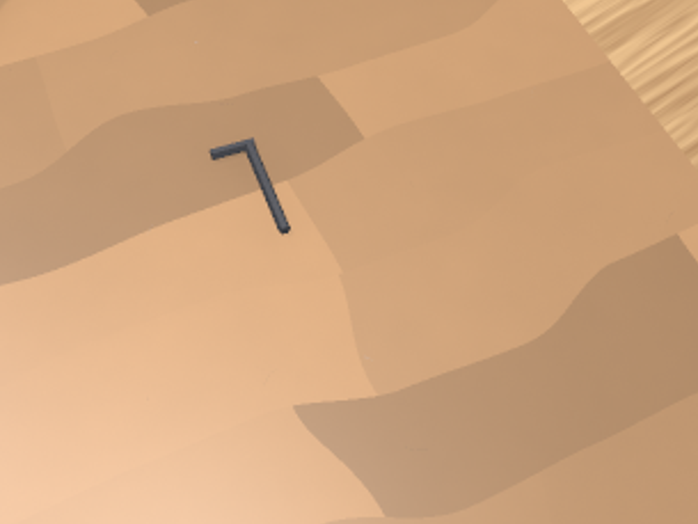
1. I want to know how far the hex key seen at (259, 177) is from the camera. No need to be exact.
15 in
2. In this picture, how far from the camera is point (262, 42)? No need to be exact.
17 in
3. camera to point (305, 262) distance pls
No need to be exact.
15 in
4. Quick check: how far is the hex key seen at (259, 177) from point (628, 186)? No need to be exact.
5 in
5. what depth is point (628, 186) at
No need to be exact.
16 in
